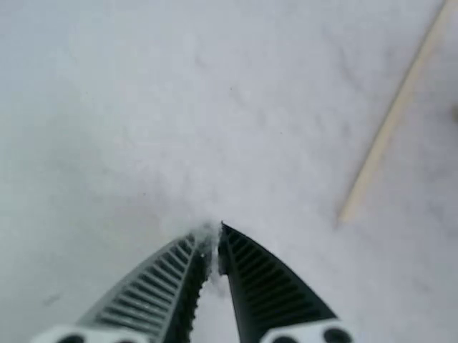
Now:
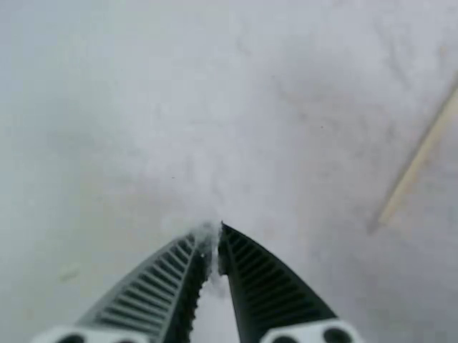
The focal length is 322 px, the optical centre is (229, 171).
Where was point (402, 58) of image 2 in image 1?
[352, 63]
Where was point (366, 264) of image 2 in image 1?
[332, 258]
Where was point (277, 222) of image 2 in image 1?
[248, 226]
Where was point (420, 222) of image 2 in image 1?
[379, 215]
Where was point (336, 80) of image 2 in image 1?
[293, 87]
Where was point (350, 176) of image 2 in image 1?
[312, 177]
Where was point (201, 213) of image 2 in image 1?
[176, 223]
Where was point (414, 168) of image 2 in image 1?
[370, 164]
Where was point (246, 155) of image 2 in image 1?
[215, 164]
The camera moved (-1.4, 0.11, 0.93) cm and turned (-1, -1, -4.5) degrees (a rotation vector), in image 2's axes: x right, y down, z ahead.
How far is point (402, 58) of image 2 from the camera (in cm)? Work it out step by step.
In image 1: (352, 63)
Lens distortion: small
With the camera's turn undone = (352, 63) rotated by (1, 1, 4.5) degrees = (368, 66)
Disparity in x = 368 − 402 = -34 px
Pixels from centre = 368 − 229 = 139 px
Depth = (focal length × move right − pixels from centre × move ahead) / disparity = (322 × (-1.4) − 139 × 0.93) / (-34) = (-450.8 − 129.27) / (-34) = -580.07 / (-34) = 17.1 cm
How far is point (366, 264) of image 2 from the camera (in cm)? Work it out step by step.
In image 1: (332, 258)
Lens distortion: small
With the camera's turn undone = (332, 258) rotated by (1, 1, 4.5) degrees = (331, 260)
Disparity in x = 331 − 366 = -35 px
Pixels from centre = 331 − 229 = 102 px
Depth = (focal length × move right − pixels from centre × move ahead) / disparity = (322 × (-1.4) − 102 × 0.93) / (-35) = (-450.8 − 94.86) / (-35) = -545.66 / (-35) = 15.6 cm
